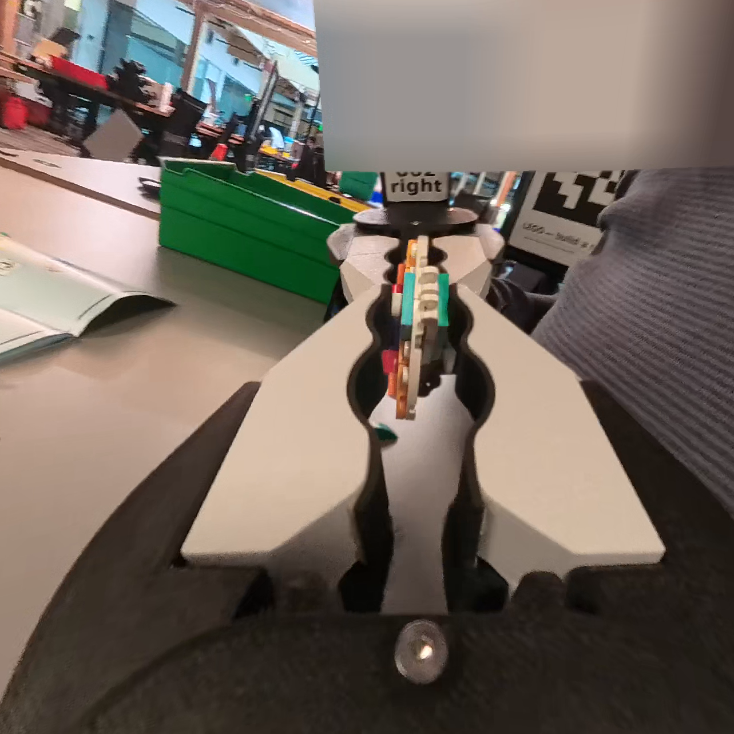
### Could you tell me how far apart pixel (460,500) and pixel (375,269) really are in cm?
Just about 16 cm.

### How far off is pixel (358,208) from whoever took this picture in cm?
It's about 112 cm away.

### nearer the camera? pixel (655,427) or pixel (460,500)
That's pixel (655,427).

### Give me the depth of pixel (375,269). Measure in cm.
Approximately 20 cm.

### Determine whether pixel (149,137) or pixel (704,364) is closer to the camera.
Closer: pixel (704,364)

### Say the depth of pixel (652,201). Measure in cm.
Maybe 19 cm.

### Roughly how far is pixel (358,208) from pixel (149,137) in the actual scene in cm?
It's about 410 cm.

